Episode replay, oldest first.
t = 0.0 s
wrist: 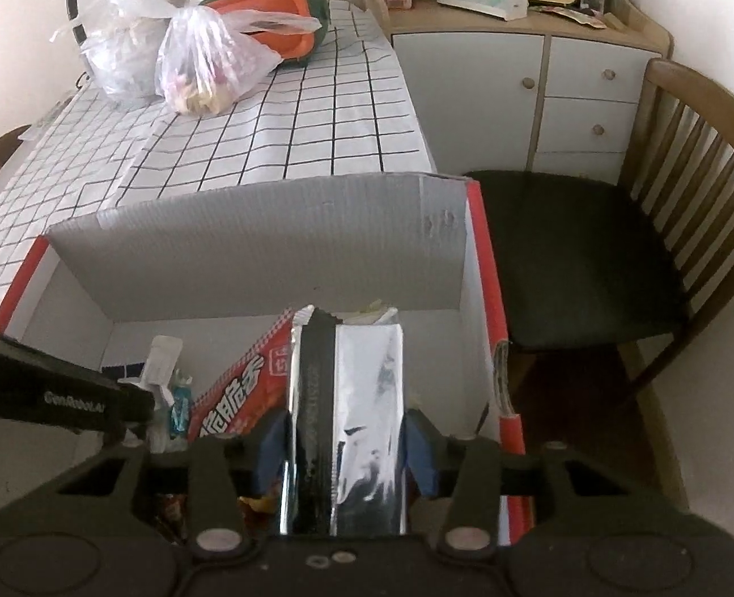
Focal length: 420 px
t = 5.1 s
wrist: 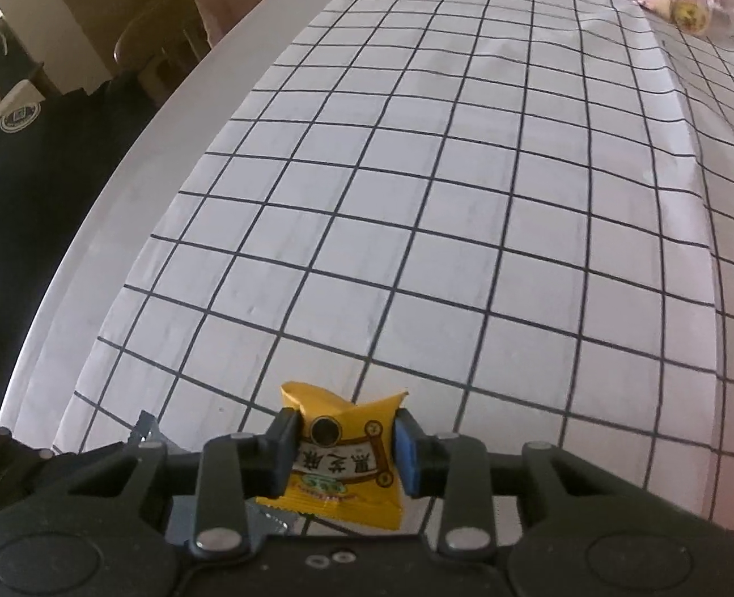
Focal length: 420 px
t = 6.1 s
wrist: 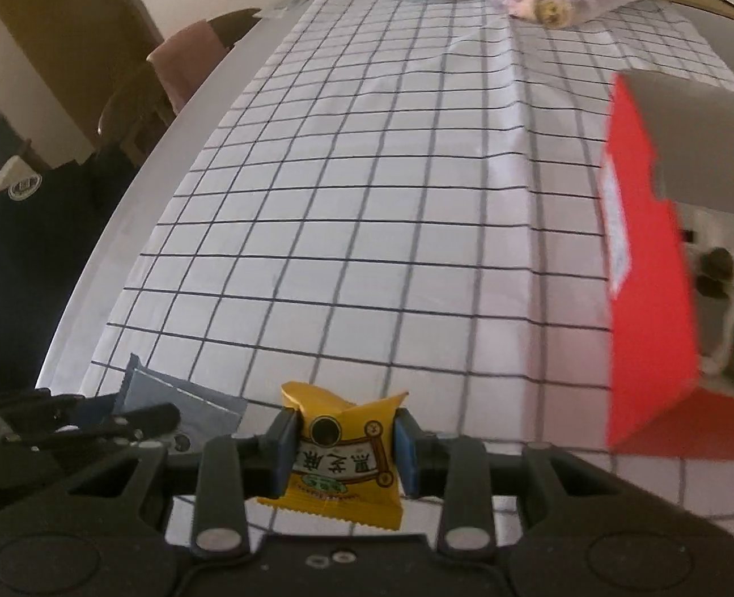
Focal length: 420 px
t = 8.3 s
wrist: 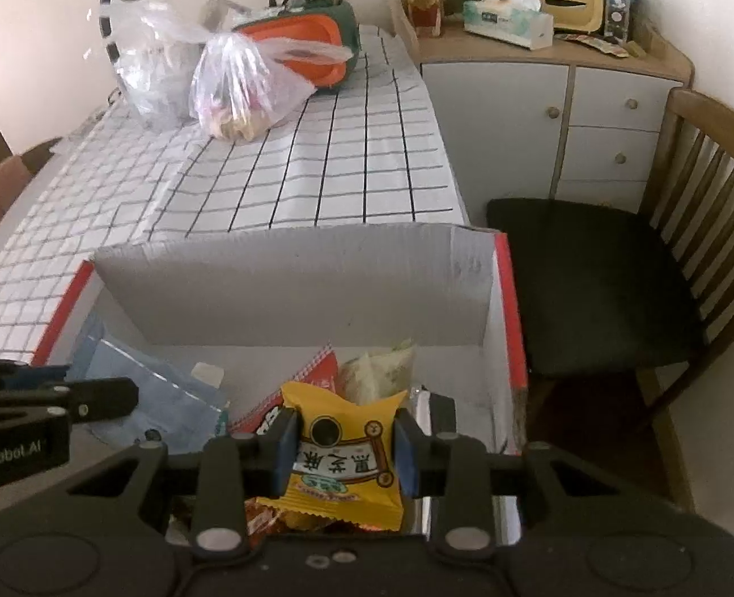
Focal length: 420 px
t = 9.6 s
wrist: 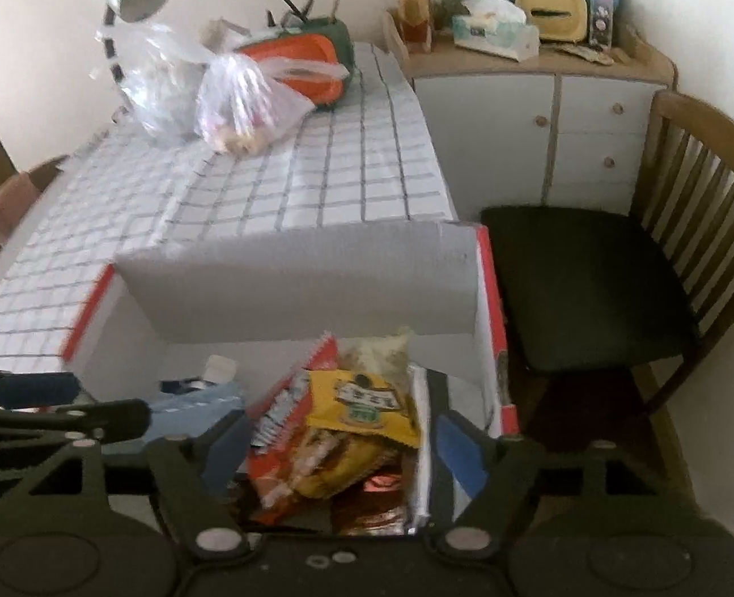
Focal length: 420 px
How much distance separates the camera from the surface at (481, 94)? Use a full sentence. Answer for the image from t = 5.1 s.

The distance from the camera to the surface at (481, 94) is 10.6 inches.

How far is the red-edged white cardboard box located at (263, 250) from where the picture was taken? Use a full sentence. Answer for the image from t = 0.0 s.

The camera depth at the red-edged white cardboard box located at (263, 250) is 9.4 inches.

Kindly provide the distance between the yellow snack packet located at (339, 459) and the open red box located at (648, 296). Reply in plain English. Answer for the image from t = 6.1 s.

Straight-line distance, the yellow snack packet located at (339, 459) to the open red box located at (648, 296): 6.1 inches.

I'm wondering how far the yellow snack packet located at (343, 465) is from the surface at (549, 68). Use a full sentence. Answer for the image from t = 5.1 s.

In the real scene, the surface at (549, 68) and the yellow snack packet located at (343, 465) are separated by 12.6 inches, point to point.

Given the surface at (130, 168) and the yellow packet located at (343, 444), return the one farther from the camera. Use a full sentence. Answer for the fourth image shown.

Checking the surface at (130, 168) against the yellow packet located at (343, 444), the farther from the camera turns out to be the surface at (130, 168).

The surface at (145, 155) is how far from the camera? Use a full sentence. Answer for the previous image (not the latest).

The camera depth at the surface at (145, 155) is 22.9 inches.

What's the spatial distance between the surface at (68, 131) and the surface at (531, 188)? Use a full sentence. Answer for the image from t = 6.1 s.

Between the surface at (68, 131) and the surface at (531, 188), the distance is 86.2 inches.

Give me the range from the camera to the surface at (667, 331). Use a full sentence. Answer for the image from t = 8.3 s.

The camera sees the surface at (667, 331) at a depth of 24.4 inches.

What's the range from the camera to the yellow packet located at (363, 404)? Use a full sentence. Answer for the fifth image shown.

Seen from the camera, the yellow packet located at (363, 404) lies at a depth of 8.1 inches.

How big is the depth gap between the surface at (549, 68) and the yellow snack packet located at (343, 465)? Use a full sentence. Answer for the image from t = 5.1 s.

Taking the yellow snack packet located at (343, 465) as the reference, the surface at (549, 68) is farther away by 5.9 inches.

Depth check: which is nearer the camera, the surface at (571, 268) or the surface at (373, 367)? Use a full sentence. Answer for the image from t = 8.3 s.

The surface at (571, 268) and the surface at (373, 367) differ in depth, and the closer of them is the surface at (373, 367).

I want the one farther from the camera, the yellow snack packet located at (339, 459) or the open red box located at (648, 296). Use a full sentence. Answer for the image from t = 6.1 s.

Between the yellow snack packet located at (339, 459) and the open red box located at (648, 296), the one lying at greater depth is the open red box.

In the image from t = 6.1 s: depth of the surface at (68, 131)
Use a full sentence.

Along the camera's viewing axis, the surface at (68, 131) is 62.7 inches out.

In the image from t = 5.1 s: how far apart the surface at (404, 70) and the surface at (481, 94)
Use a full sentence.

Going straight from the surface at (404, 70) to the surface at (481, 94) covers 2.6 inches.

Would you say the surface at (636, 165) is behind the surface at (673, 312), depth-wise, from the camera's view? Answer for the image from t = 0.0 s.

yes

